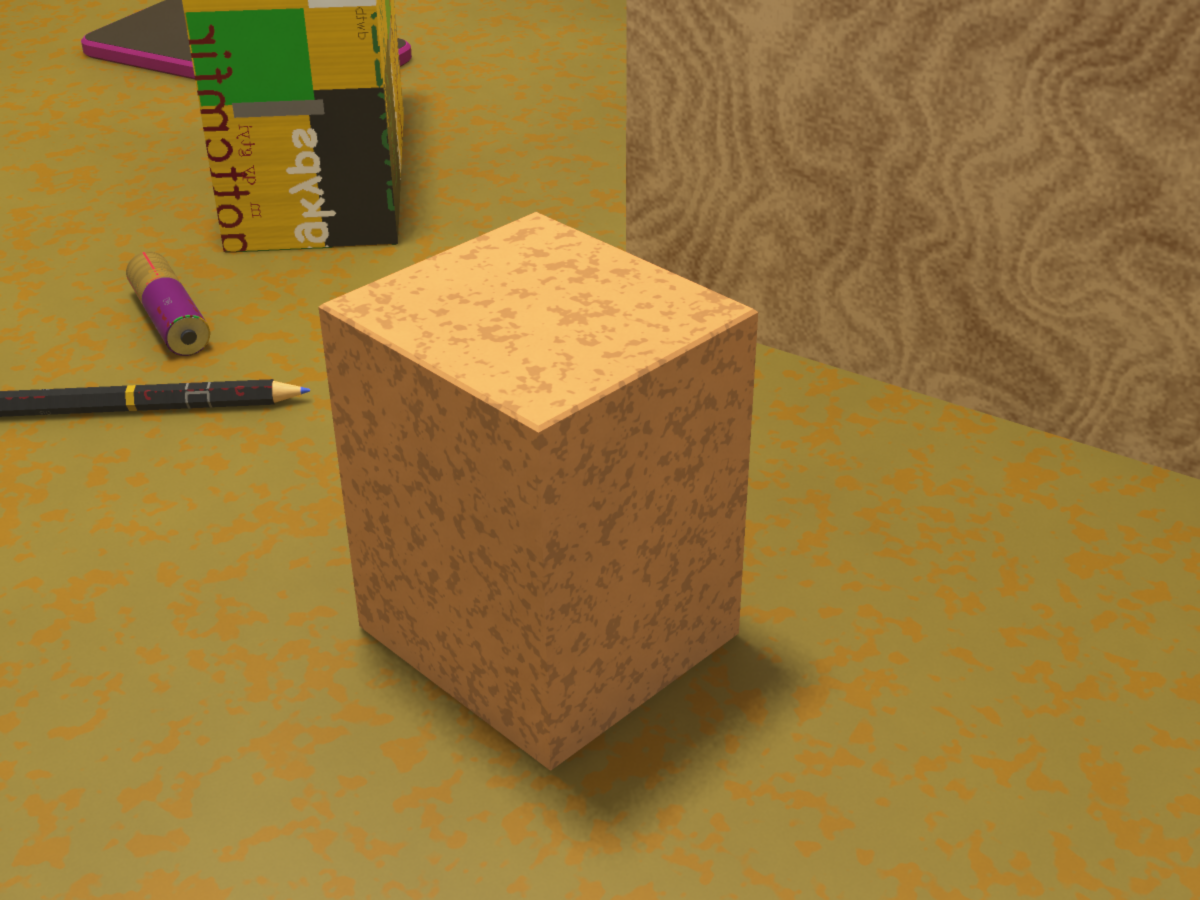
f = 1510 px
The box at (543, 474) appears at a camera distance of 11.2 inches.
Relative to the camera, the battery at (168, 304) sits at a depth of 18.8 inches.
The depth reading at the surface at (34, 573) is 15.3 inches.
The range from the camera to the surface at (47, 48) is 27.9 inches.
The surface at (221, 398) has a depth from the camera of 17.7 inches.
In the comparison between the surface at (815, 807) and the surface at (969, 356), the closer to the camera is the surface at (815, 807).
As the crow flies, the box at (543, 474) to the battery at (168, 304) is 9.2 inches.
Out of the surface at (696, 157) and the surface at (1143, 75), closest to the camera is the surface at (1143, 75).
